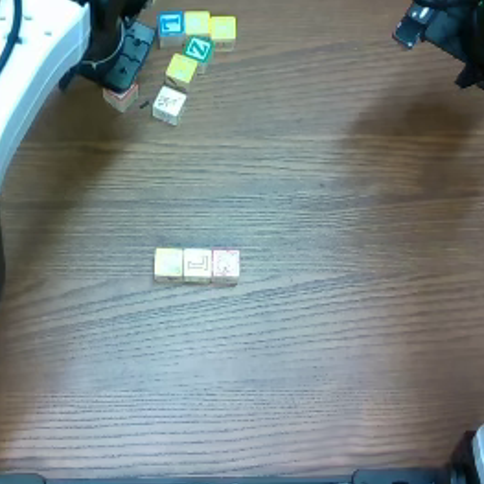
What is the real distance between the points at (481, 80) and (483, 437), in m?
0.305
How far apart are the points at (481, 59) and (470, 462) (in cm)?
34.0
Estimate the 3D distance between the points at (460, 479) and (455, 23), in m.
0.389
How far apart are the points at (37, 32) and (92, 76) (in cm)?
22.7
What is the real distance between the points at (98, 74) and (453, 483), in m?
0.466
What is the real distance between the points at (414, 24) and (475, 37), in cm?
7.1
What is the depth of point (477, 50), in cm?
72.3
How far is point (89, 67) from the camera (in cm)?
79.3
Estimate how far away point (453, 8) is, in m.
0.751
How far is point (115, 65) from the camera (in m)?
0.792
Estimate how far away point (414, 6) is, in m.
0.772
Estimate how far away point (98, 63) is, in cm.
77.9
